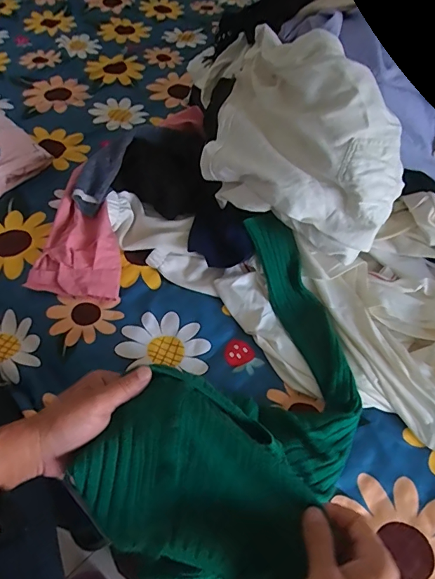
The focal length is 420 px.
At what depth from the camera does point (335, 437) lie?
52.2 cm

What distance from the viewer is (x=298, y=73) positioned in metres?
0.59

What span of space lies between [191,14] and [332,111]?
1046 millimetres

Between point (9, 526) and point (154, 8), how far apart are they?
4.783 ft

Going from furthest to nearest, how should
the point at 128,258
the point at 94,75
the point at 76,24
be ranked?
the point at 76,24, the point at 94,75, the point at 128,258

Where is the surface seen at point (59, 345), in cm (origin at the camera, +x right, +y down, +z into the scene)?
(-23.3, 8.4, 62.4)

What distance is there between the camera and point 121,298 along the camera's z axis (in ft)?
2.17

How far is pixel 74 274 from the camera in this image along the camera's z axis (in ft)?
2.17

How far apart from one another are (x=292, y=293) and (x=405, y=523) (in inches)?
12.99

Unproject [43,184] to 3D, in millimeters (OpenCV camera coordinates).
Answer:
(-337, -203, 818)

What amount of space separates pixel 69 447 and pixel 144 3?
1458 millimetres

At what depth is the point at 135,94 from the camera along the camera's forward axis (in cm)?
103.8

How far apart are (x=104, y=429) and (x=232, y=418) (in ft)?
0.41

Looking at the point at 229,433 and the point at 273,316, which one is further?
the point at 273,316

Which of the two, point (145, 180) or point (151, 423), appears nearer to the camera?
point (151, 423)

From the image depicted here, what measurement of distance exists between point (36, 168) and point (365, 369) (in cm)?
69.5

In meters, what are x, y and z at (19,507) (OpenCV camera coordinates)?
(-0.234, 0.258, 0.497)

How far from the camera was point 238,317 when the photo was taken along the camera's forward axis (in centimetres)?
65.0

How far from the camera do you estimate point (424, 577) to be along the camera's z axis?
0.47m

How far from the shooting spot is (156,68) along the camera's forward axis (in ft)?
3.70

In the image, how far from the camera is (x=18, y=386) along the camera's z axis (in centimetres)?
60.3

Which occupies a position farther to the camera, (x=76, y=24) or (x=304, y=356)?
(x=76, y=24)

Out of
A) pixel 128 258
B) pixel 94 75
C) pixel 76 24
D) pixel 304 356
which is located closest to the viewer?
pixel 304 356
